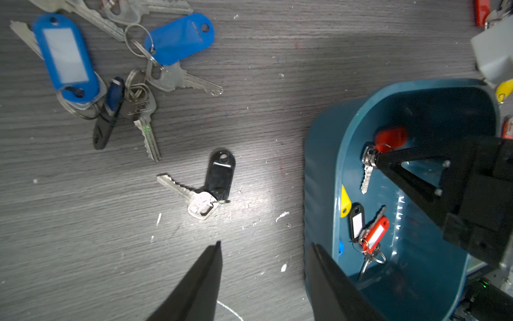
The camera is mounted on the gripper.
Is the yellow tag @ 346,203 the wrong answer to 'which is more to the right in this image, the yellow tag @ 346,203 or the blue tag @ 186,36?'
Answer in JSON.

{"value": "no"}

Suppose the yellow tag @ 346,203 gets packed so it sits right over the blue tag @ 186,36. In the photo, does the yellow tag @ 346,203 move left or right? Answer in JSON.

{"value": "left"}

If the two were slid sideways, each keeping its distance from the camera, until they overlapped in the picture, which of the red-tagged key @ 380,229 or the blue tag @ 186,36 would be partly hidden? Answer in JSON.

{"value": "the red-tagged key"}

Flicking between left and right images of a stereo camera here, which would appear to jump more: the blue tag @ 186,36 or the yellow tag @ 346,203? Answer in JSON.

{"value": "the blue tag"}

